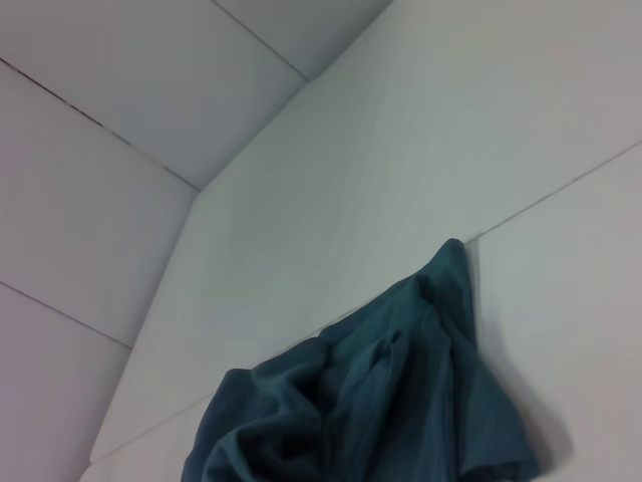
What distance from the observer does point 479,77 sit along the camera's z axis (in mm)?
573

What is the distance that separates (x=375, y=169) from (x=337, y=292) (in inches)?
6.15

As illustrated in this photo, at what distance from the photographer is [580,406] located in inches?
11.89

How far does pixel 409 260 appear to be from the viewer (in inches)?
19.67

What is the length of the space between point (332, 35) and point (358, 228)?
0.504 meters

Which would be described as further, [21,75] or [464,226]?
[21,75]

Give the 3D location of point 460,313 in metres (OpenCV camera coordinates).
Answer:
(0.089, 0.046, 0.401)

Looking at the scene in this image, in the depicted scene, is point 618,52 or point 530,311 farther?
point 618,52

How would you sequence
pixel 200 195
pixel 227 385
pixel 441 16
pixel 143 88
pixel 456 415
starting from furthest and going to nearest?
pixel 200 195 → pixel 143 88 → pixel 441 16 → pixel 227 385 → pixel 456 415

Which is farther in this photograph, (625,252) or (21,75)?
(21,75)

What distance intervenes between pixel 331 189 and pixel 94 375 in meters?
0.572

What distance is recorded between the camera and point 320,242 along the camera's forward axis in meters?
0.663

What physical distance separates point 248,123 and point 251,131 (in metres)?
0.020

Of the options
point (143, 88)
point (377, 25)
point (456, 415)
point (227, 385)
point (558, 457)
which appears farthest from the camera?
point (143, 88)

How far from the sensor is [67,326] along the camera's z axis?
102.8cm

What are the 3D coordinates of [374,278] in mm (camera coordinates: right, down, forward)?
(42, 31, 528)

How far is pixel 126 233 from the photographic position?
3.846 ft

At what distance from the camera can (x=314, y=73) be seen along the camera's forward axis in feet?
3.460

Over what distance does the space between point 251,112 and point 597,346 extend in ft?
3.021

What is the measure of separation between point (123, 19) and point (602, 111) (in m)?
0.856

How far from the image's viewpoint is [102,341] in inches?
41.57

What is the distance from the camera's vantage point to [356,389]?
14.87 inches

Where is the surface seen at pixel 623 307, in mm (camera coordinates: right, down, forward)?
(151, 33, 313)
